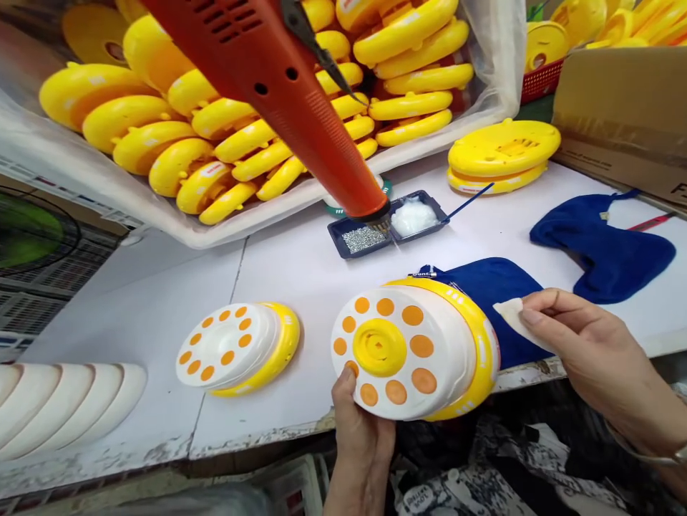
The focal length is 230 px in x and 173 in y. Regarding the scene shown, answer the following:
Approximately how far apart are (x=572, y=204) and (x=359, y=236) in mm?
389

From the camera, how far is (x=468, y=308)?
0.659ft

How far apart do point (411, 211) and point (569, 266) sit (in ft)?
0.938

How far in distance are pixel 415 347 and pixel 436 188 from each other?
1.688ft

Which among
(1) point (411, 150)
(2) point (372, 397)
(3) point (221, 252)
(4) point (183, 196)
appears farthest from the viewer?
(3) point (221, 252)

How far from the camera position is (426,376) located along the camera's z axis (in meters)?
0.174

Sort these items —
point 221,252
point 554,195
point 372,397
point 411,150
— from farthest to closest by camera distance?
point 221,252 → point 411,150 → point 554,195 → point 372,397

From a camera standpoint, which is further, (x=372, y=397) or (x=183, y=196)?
(x=183, y=196)

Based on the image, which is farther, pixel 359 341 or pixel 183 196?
pixel 183 196

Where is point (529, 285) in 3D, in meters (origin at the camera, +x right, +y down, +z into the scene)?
(0.262, 0.053, 0.274)

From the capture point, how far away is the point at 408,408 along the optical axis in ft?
0.584

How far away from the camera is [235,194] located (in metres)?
0.580

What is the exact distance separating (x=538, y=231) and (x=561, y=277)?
0.096 m

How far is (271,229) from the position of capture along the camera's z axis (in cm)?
73.5

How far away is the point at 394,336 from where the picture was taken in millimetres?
207

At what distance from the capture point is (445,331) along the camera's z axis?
0.174 metres

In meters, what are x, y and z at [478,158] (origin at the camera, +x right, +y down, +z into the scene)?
(0.235, -0.232, 0.355)

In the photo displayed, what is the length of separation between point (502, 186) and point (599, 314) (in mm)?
352

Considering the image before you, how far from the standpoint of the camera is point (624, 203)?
275mm

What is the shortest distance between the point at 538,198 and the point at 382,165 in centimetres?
32.5

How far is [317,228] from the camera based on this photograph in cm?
63.0

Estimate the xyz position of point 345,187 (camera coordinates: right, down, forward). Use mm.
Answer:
(2, -67, 164)

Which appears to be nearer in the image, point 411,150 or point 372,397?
point 372,397
